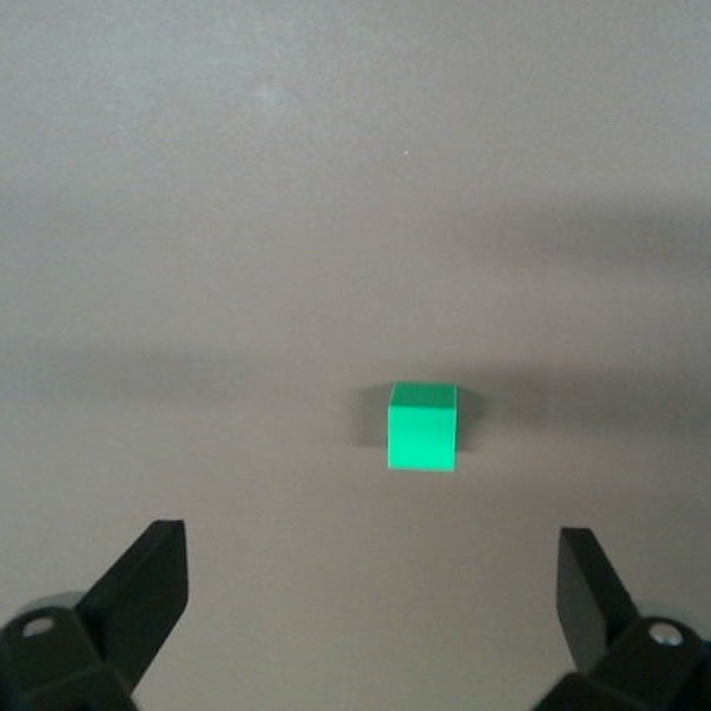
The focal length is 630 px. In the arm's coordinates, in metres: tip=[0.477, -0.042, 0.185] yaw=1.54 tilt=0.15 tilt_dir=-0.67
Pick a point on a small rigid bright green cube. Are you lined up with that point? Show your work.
Small rigid bright green cube: at (424, 408)
Spot straight below the gripper: (423, 371)
Error right in the image ≈ 0.002 m
Error up in the image ≈ -0.010 m
Image right, in the arm's axes = (cos(yaw), sin(yaw)) = (cos(1.54), sin(1.54)) = (0.031, 1.000)
Image up, in the arm's axes = (-sin(yaw), cos(yaw)) = (-1.000, 0.031)
Move = error right × image right + error up × image up = 0.002 × (0.031, 1.000) + (-0.010) × (-1.000, 0.031) = (0.010, 0.002) m
Target = tip + move = (0.477, -0.042) + (0.010, 0.002) = (0.487, -0.040) m
Distance to move = √(0.010² + 0.002²) = 0.010 m
Lined up (within 0.02 m)? 0.010 < 0.02, so yes
